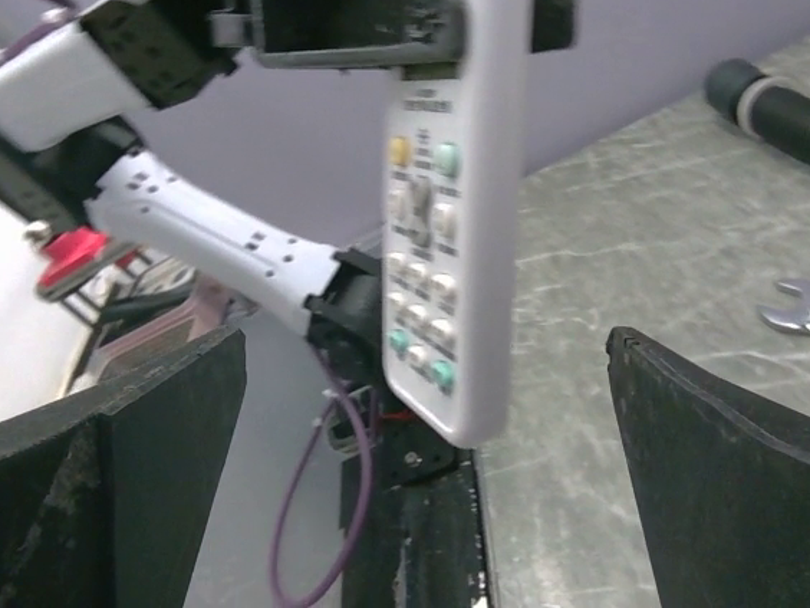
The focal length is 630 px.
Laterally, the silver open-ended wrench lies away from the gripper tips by 25 cm to the right.
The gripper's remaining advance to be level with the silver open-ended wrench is 17 cm.
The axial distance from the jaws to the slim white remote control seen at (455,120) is 3 cm.
